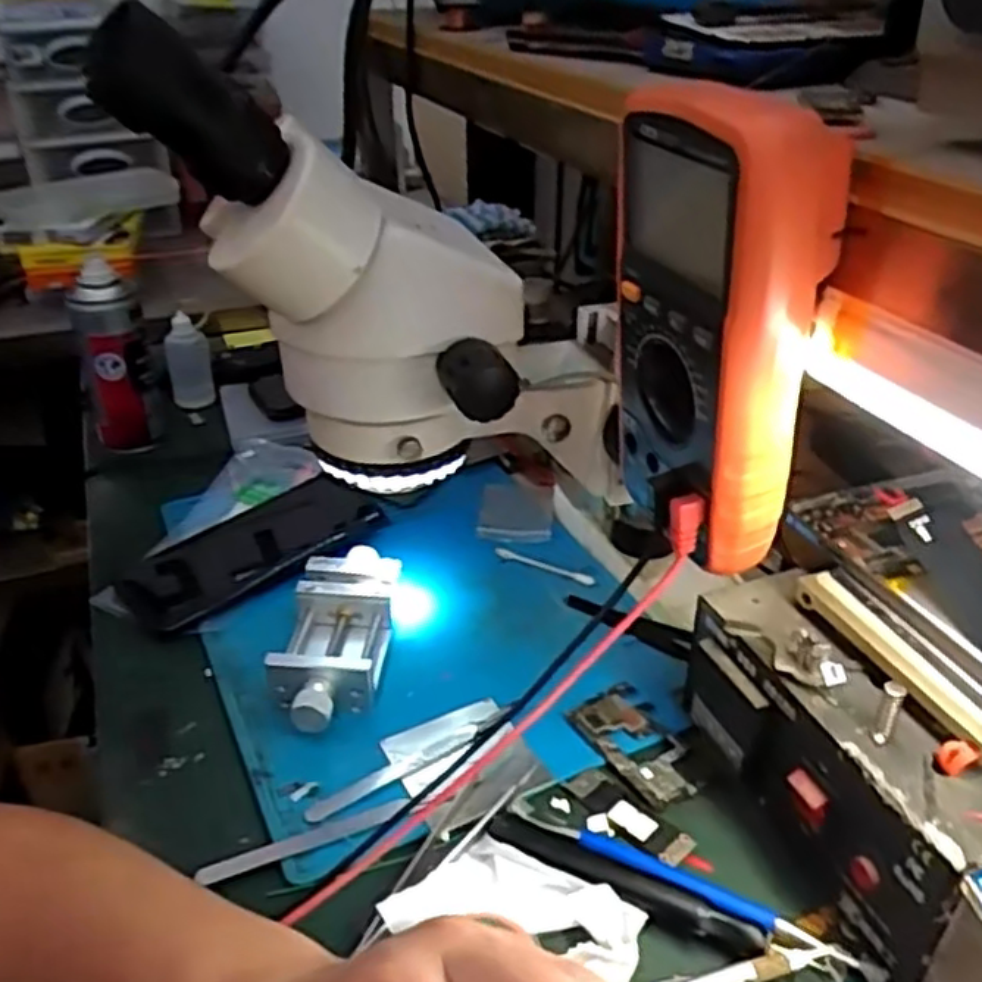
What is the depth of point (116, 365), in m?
0.680
